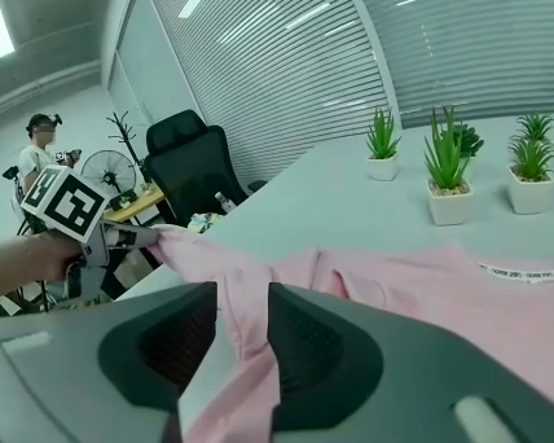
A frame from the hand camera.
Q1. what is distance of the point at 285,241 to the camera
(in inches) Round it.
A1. 12 inches.

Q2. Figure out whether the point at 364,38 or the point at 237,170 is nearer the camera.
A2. The point at 364,38.

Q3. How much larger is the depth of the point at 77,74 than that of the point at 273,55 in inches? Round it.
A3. 28 inches.

